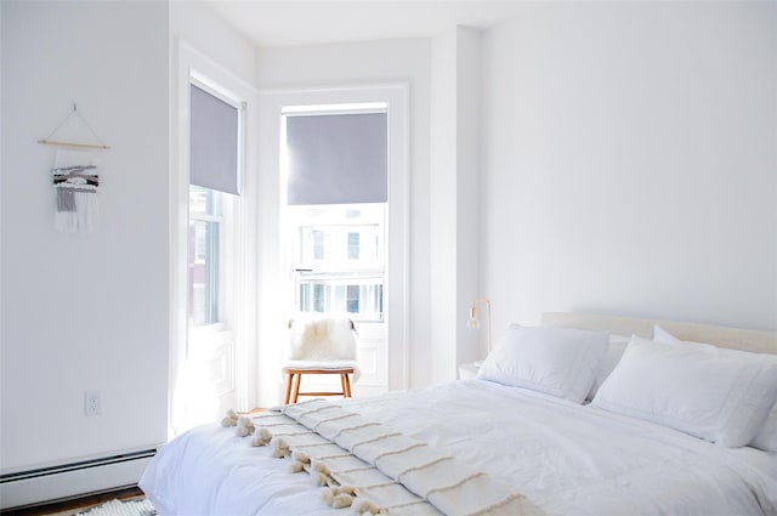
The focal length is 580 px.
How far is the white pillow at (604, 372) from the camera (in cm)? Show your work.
Endpoints: (620, 335), (589, 401)
True size: about 33.9 cm
Size in pixels = sqrt((620 - 589)^2 + (401 - 335)^2) = 73 px
Distance = focal length * true size / size in pixels = 580 * 33.9 / 73 = 269.3 cm
